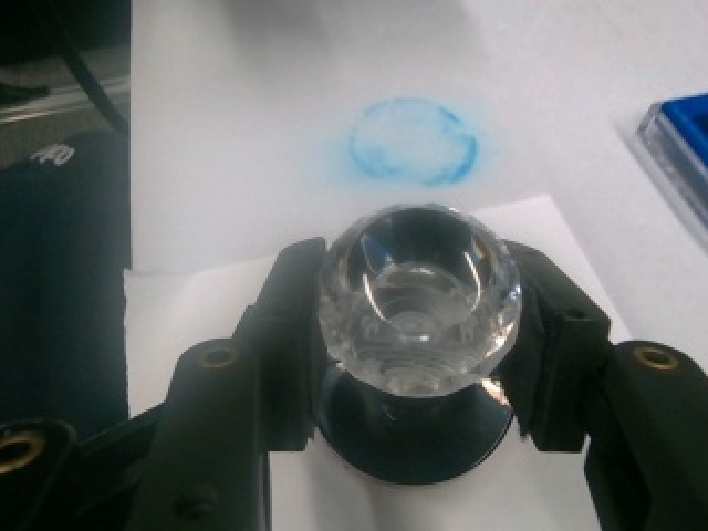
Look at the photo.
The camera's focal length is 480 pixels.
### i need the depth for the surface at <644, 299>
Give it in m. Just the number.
0.15

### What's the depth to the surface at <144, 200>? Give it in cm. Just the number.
17

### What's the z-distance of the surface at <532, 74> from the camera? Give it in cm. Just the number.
20

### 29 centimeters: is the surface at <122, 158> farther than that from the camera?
Nope.

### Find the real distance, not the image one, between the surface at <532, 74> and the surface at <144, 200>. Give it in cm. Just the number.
16

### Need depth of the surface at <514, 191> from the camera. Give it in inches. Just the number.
7

